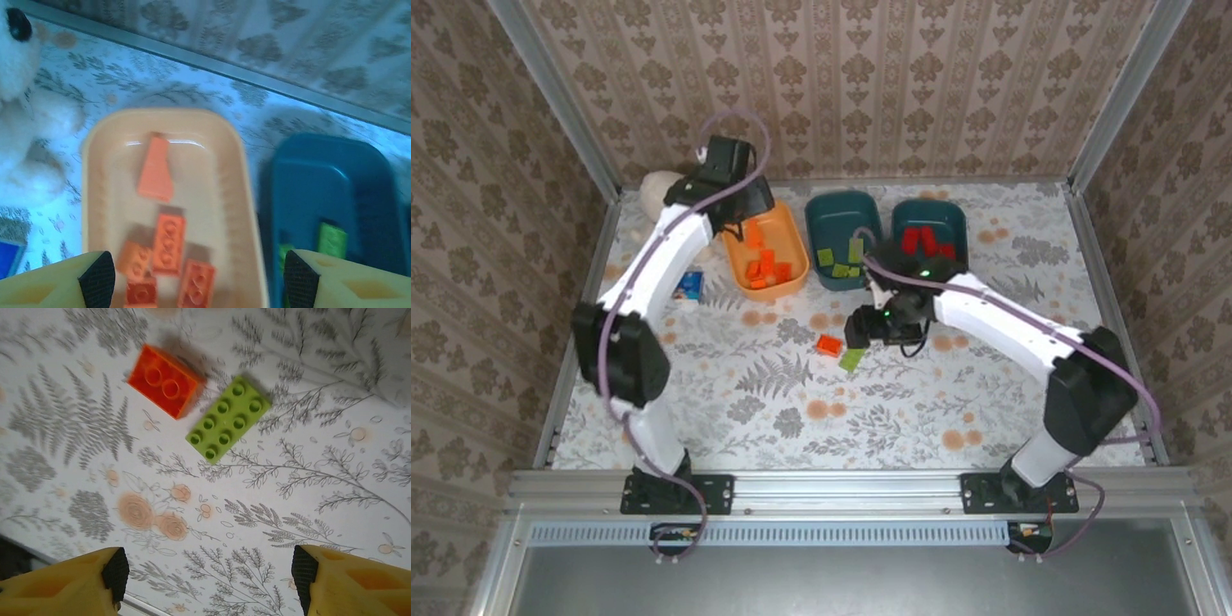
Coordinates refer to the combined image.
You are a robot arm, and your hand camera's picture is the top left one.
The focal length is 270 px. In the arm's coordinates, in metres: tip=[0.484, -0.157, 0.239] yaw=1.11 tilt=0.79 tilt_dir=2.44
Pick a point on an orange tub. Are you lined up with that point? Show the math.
Orange tub: at (236, 178)
Going straight down, the gripper lands at: (153, 254)
Gap right in the picture ≈ 0.085 m
Gap up in the picture ≈ 0.078 m
Picture right, in the arm's axes = (cos(yaw), sin(yaw)) = (cos(1.11), sin(1.11)) = (0.445, 0.896)
Picture up, in the arm's axes = (-sin(yaw), cos(yaw)) = (-0.896, 0.445)
Move = gap right * picture right + gap up * picture up = 0.085 * (0.445, 0.896) + 0.078 * (-0.896, 0.445) = (-0.032, 0.111) m
New position = tip + move = (0.484, -0.157) + (-0.032, 0.111) = (0.452, -0.046) m
Length of the move = sqrt((-0.032)^2 + 0.111^2) = 0.116 m
Lined up (within 0.02 m)? 0.116 >= 0.02, so no
